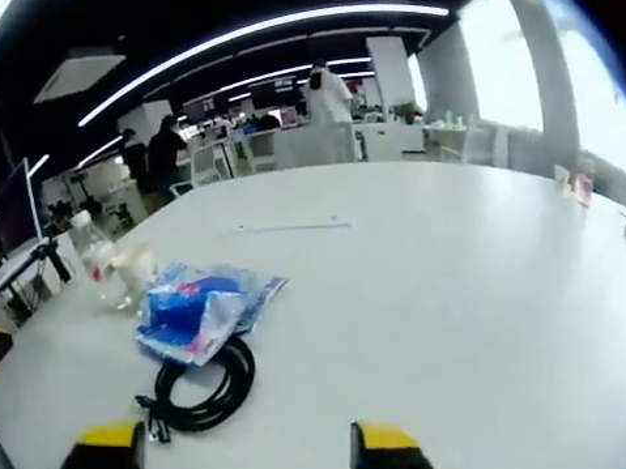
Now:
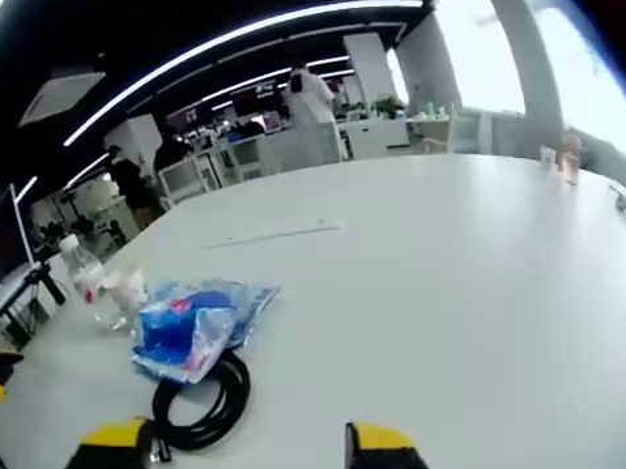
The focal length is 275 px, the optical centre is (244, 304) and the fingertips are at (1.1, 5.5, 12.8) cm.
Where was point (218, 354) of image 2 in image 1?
[225, 338]
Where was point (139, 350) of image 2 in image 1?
[144, 330]
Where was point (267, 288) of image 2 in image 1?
[277, 277]
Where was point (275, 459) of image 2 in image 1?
[276, 445]
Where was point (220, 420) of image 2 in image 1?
[223, 403]
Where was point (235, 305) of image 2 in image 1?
[245, 291]
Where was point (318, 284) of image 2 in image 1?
[327, 277]
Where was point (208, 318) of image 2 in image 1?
[218, 301]
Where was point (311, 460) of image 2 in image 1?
[313, 449]
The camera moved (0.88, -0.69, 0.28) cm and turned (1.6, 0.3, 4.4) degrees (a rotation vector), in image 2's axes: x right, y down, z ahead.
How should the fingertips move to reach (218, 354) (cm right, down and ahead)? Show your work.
In image 1: (225, 338)
Lens distortion: small
Corrected for the turn = (225, 338) rotated by (-1.6, -0.3, -4.4) degrees = (226, 347)
Shift in x = 226 - 218 = 8 px, too small to triangulate
Depth: about 27.4 cm
Right of the camera = (x - centre x) * depth / focal length = (218 - 244) * 27.4 / 275 = -2.6 cm
Down from the camera = (y - centre y) * depth / focal length = (354 - 304) * 27.4 / 275 = 5.0 cm
Offset = (right, down, depth) - fingertips = (-2.6, 5.0, 27.4) - (1.1, 5.5, 12.8) = (-3.7, -0.5, 14.6) cm
Between the fingers? no
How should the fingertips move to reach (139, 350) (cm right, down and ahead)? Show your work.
In image 1: (144, 330)
Lens distortion: small
Corrected for the turn = (144, 330) rotated by (-1.6, -0.3, -4.4) degrees = (145, 346)
Shift in x = 145 - 139 = 6 px, too small to triangulate
Depth: about 33.3 cm
Right of the camera: about -13.7 cm
Down from the camera: about 5.9 cm
Offset = (right, down, depth) - fingertips = (-13.7, 5.9, 33.3) - (1.1, 5.5, 12.8) = (-14.8, 0.4, 20.5) cm
Between the fingers? no
